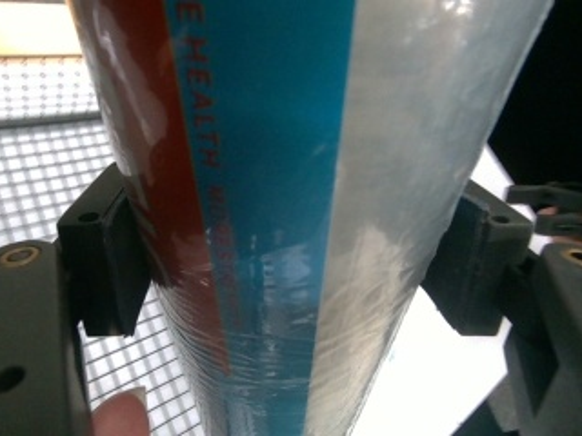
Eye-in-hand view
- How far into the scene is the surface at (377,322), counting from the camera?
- Roughly 8.7 centimetres from the viewpoint.
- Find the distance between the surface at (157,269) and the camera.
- Approximately 8.1 centimetres.
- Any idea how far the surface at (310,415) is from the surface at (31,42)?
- My estimate is 41.6 centimetres.
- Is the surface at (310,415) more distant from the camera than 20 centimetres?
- no
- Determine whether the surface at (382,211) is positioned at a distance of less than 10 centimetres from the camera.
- yes
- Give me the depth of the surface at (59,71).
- 35.3 centimetres.
